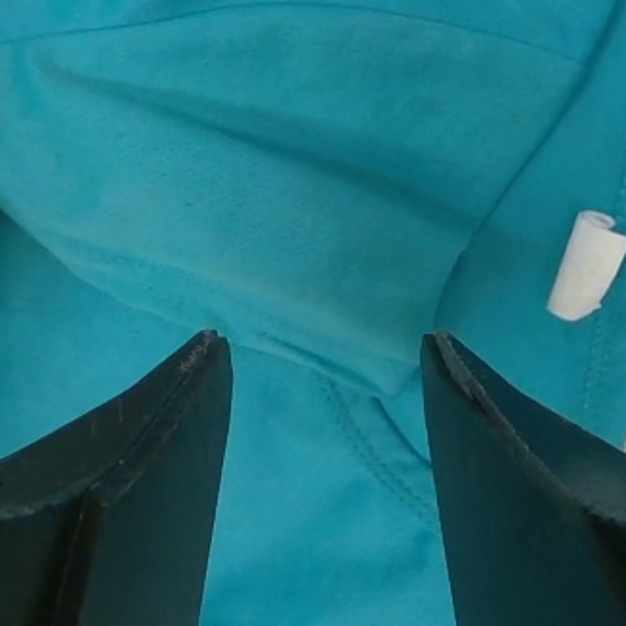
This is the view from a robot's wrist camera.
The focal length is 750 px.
### To slide the small white tag at (x=596, y=250) away from the centre of the photo, which side of it should you push on, left or right?
left

### Starting from the centre of the picture, which direction leads toward the small white tag at (x=596, y=250), left or right?
right

